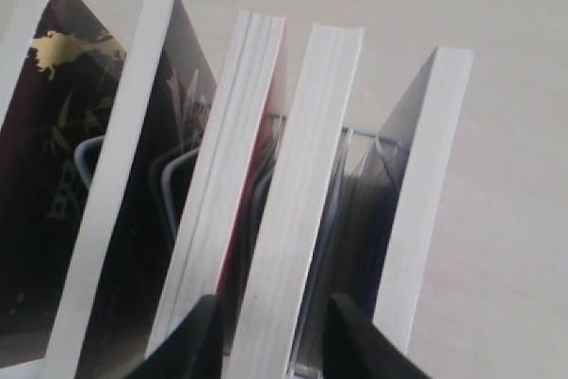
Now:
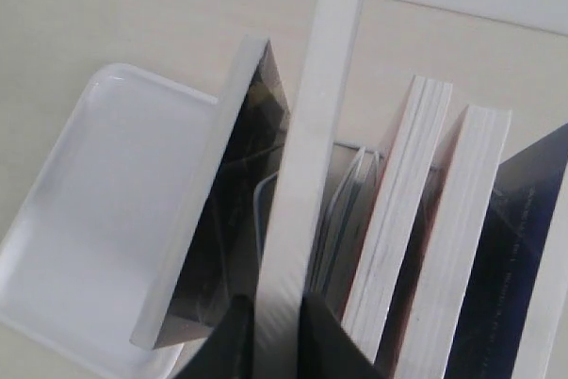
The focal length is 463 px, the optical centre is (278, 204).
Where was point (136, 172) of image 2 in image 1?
hidden
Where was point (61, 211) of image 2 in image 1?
out of view
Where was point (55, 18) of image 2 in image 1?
out of view
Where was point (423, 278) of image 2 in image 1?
[255, 267]
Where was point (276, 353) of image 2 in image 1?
moved
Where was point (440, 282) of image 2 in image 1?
[276, 270]
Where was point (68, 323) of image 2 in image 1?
out of view
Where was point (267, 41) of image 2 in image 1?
out of view
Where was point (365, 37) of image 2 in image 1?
out of view
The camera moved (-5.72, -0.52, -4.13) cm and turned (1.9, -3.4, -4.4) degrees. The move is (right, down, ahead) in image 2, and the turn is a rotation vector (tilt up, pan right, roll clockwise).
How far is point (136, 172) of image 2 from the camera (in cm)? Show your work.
Match in image 1: hidden, so can't triangulate
Depth by eye ≈ 44.1 cm
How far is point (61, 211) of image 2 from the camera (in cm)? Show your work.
Match in image 1: out of view, so can't triangulate
Depth by eye ≈ 44.2 cm
